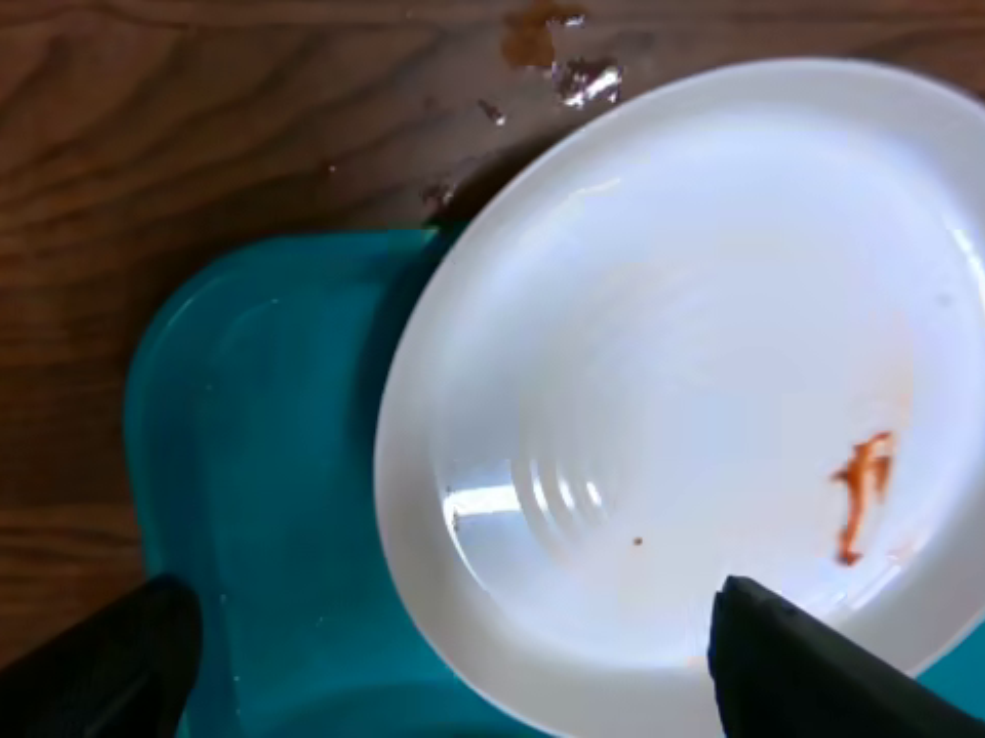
Operator: left/right + up/down from the gripper axis to the white plate at (723,326)
(Unit: cm)
Robot: 7.5 right, then 0.1 up
Operator: For the turquoise tray at (251,411), what's the left/right correction for the gripper (cm)?
Robot: 5.6 left
Operator: remaining end effector advance to the white plate at (723,326) (cm)? Leave out the unit.
Robot: 10.2
Operator: How far must the end effector move forward until its tips are level with the turquoise tray at (251,411) (cm)? Leave out the unit.
Robot: 8.9
